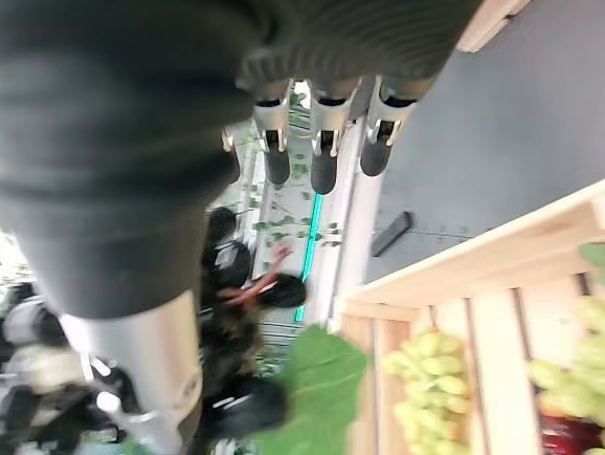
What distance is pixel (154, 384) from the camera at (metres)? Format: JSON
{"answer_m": 0.087}

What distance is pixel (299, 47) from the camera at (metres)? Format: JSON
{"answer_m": 0.073}

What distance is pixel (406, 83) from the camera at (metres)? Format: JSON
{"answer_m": 0.115}

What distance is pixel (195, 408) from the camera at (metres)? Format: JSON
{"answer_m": 0.102}

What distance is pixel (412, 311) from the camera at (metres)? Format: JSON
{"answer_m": 0.526}

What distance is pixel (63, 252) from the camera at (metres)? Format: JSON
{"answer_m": 0.061}

